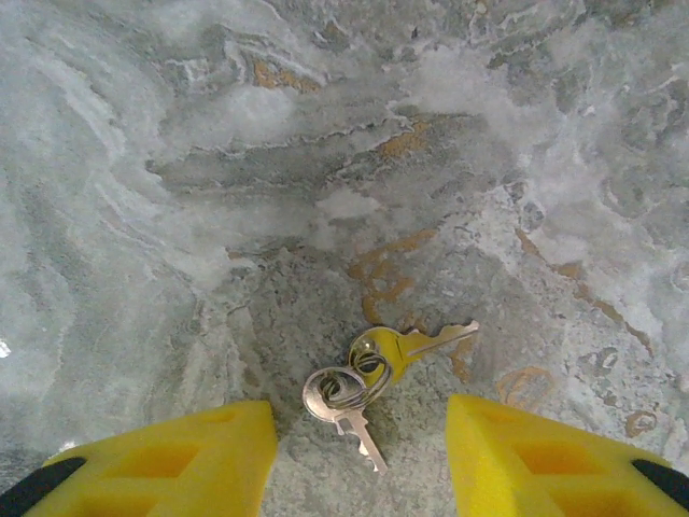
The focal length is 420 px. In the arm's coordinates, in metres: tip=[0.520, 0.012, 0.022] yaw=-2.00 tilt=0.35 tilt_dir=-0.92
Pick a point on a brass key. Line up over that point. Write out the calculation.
Brass key: at (409, 346)
Going straight down, the gripper lands at: (354, 415)
Gap right in the picture ~ 0.013 m
Gap up in the picture ~ 0.016 m
Picture right, in the arm's axes = (cos(yaw), sin(yaw)) = (cos(-2.00), sin(-2.00)) = (-0.416, -0.909)
Picture up, in the arm's axes = (-sin(yaw), cos(yaw)) = (0.909, -0.416)
Move = gap right * picture right + gap up * picture up = 0.013 * (-0.416, -0.909) + 0.016 * (0.909, -0.416) = (0.009, -0.018) m
New position = tip + move = (0.520, 0.012) + (0.009, -0.018) = (0.529, -0.006) m
Length of the move = sqrt(0.009**2 + (-0.018)**2) = 0.02012 m
Lined up before moving (within 0.02 m)? 0.02012 >= 0.02, so no
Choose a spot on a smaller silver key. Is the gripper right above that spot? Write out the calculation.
Smaller silver key: at (362, 436)
Going straight down, the gripper lands at: (354, 415)
Gap right in the picture ~ 0.002 m
Gap up in the picture ~ -0.005 m
Picture right, in the arm's axes = (cos(yaw), sin(yaw)) = (cos(-2.00), sin(-2.00)) = (-0.416, -0.909)
Picture up, in the arm's axes = (-sin(yaw), cos(yaw)) = (0.909, -0.416)
Move = gap right * picture right + gap up * picture up = 0.002 * (-0.416, -0.909) + (-0.005) * (0.909, -0.416) = (-0.005, 0.000) m
New position = tip + move = (0.520, 0.012) + (-0.005, 0.000) = (0.515, 0.012) m
Length of the move = sqrt((-0.005)**2 + 0.000**2) = 0.005 m
Lined up (within 0.02 m)? 0.005 < 0.02, so yes
